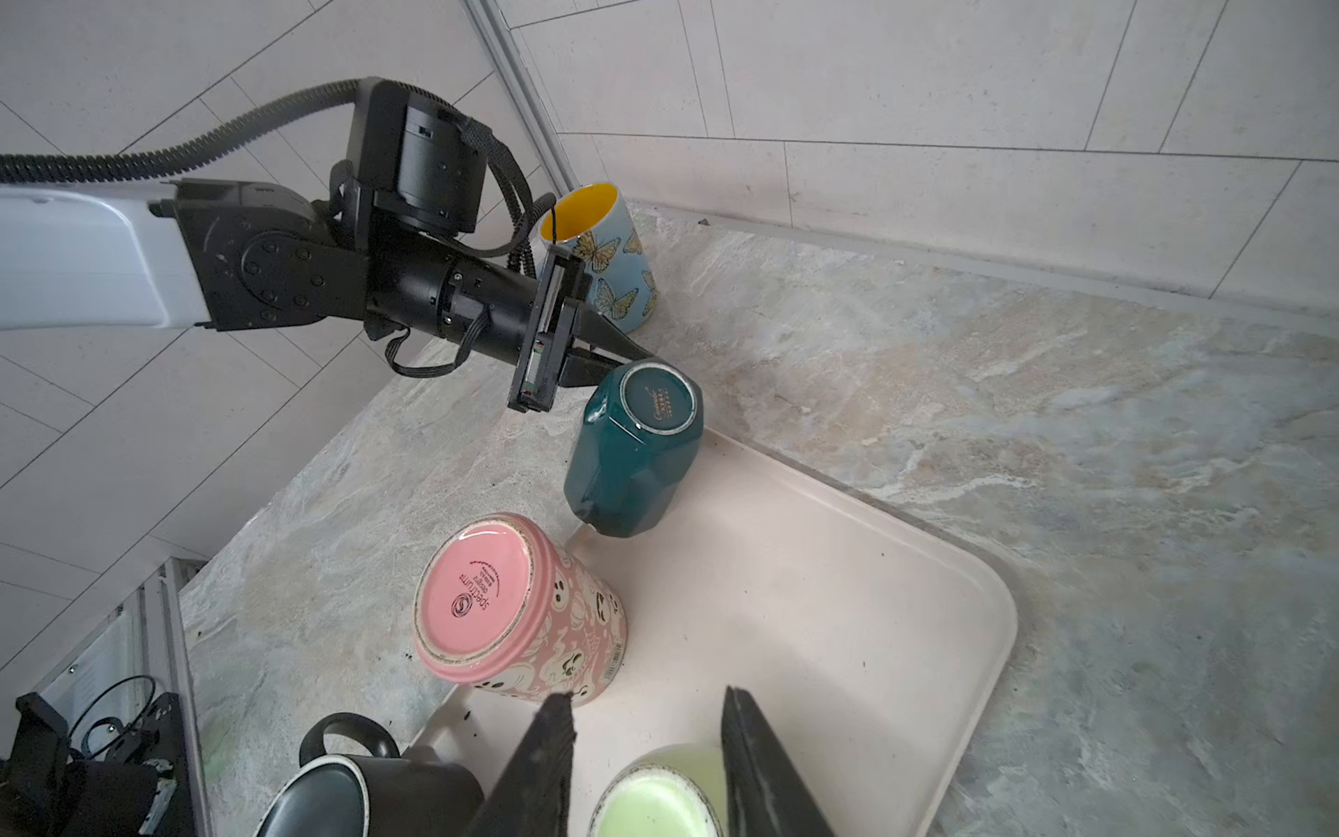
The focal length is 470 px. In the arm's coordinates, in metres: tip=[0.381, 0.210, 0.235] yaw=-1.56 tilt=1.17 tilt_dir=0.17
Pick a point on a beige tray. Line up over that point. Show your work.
Beige tray: at (783, 591)
Going straight down, the gripper lands at: (776, 802)
Error right in the image ~ 0.023 m
Error up in the image ~ 0.106 m
Image right, in the arm's axes = (cos(yaw), sin(yaw)) = (cos(-1.56), sin(-1.56)) = (0.011, -1.000)
Image up, in the arm's axes = (-sin(yaw), cos(yaw)) = (1.000, 0.011)
Move = error right * image right + error up * image up = 0.023 * (0.011, -1.000) + 0.106 * (1.000, 0.011) = (0.106, -0.022) m
New position = tip + move = (0.381, 0.210) + (0.106, -0.022) = (0.487, 0.188) m
Length of the move = sqrt(0.106**2 + (-0.022)**2) = 0.108 m
Lined up to begin with (within 0.02 m)? 0.108 >= 0.02, so no
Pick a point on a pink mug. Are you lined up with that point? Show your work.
Pink mug: at (518, 623)
Going straight down, the gripper lands at: (776, 802)
Error right in the image ~ -0.099 m
Error up in the image ~ 0.064 m
Image right, in the arm's axes = (cos(yaw), sin(yaw)) = (cos(-1.56), sin(-1.56)) = (0.011, -1.000)
Image up, in the arm's axes = (-sin(yaw), cos(yaw)) = (1.000, 0.011)
Move = error right * image right + error up * image up = -0.099 * (0.011, -1.000) + 0.064 * (1.000, 0.011) = (0.063, 0.100) m
New position = tip + move = (0.381, 0.210) + (0.063, 0.100) = (0.444, 0.310) m
Length of the move = sqrt(0.063**2 + 0.100**2) = 0.118 m
Lined up (within 0.02 m)? 0.118 >= 0.02, so no
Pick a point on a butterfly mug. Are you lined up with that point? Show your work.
Butterfly mug: at (597, 231)
Going straight down, the gripper lands at: (776, 802)
Error right in the image ~ -0.073 m
Error up in the image ~ 0.386 m
Image right, in the arm's axes = (cos(yaw), sin(yaw)) = (cos(-1.56), sin(-1.56)) = (0.011, -1.000)
Image up, in the arm's axes = (-sin(yaw), cos(yaw)) = (1.000, 0.011)
Move = error right * image right + error up * image up = -0.073 * (0.011, -1.000) + 0.386 * (1.000, 0.011) = (0.385, 0.077) m
New position = tip + move = (0.381, 0.210) + (0.385, 0.077) = (0.766, 0.287) m
Length of the move = sqrt(0.385**2 + 0.077**2) = 0.393 m
Lined up (within 0.02 m)? 0.393 >= 0.02, so no
